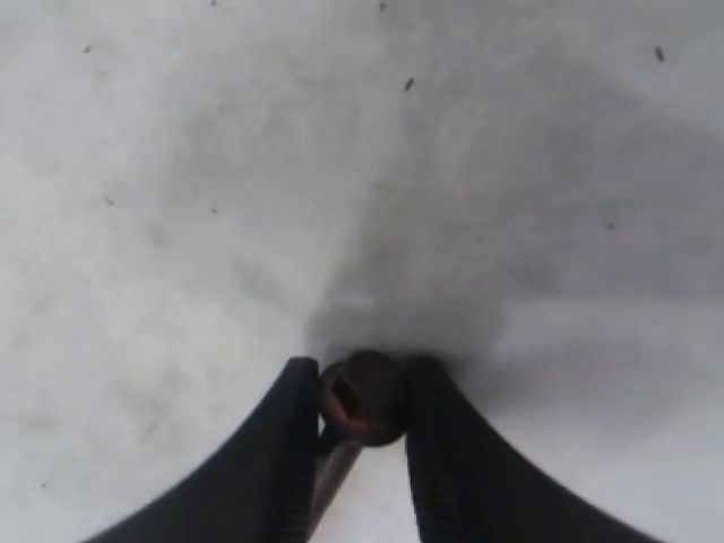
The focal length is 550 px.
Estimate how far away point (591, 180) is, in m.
0.092
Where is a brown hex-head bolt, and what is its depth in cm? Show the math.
Location: (363, 402)
Edge pixels: (363, 351), (363, 445)
Size in pixels = 445 - 351 = 94 px
Physical size: about 1.8 cm
Depth = focal length * physical size / size in pixels = 550 * 1.8 / 94 = 10.5 cm
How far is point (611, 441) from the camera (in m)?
0.109
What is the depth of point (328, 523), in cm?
14.2
